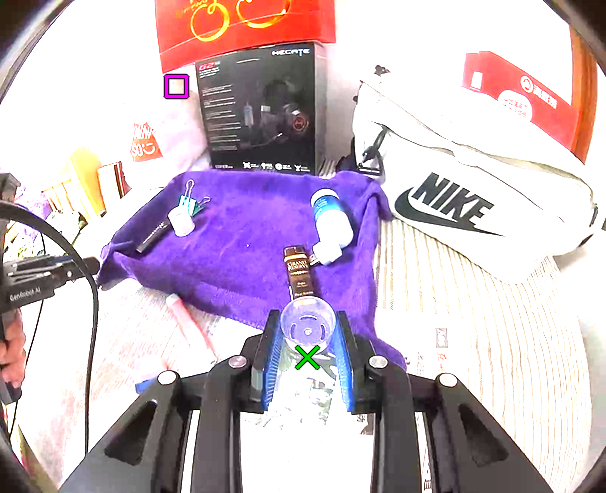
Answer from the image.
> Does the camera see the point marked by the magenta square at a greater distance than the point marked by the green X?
yes
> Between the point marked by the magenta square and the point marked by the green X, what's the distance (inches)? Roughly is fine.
The straight-line distance between the point marked by the magenta square and the point marked by the green X is 19 inches.
